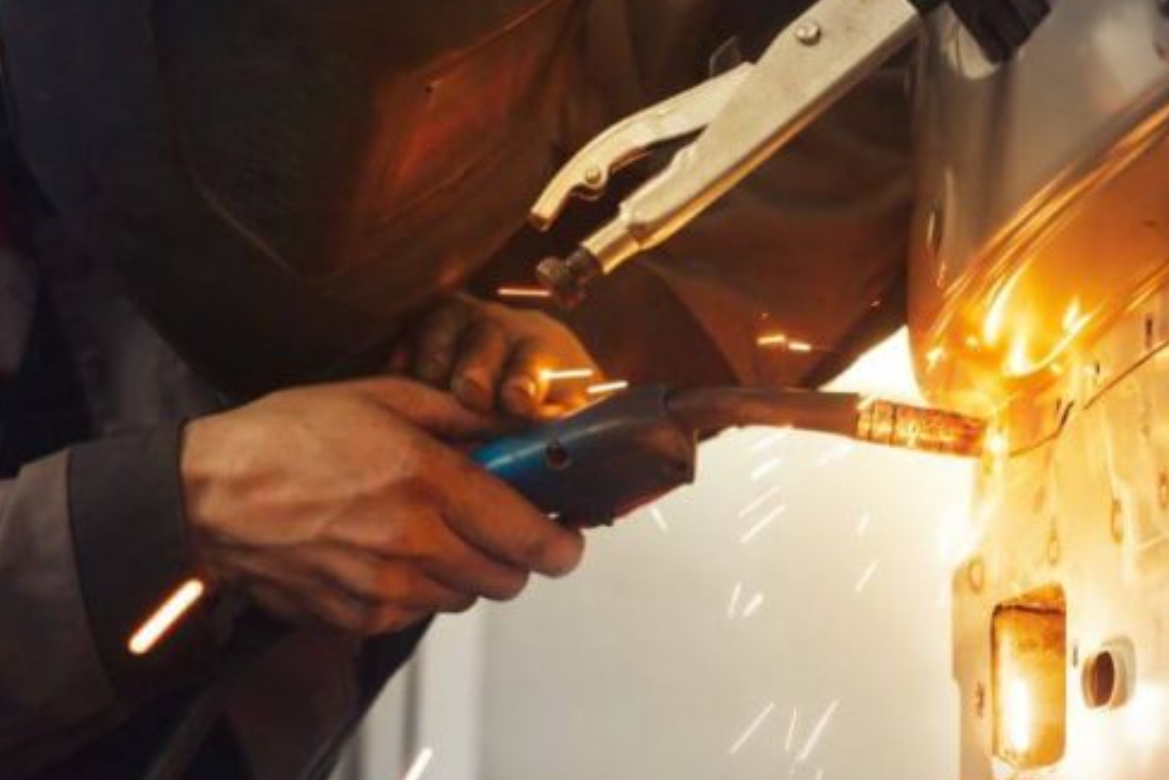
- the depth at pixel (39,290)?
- approx. 1120 millimetres
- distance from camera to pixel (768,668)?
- approx. 1386 millimetres
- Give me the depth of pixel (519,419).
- approx. 998 millimetres
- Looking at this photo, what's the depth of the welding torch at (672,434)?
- approx. 949 millimetres
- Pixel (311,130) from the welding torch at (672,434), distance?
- approx. 152 millimetres
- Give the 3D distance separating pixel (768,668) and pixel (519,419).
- approx. 418 millimetres
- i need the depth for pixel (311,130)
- approx. 905 millimetres
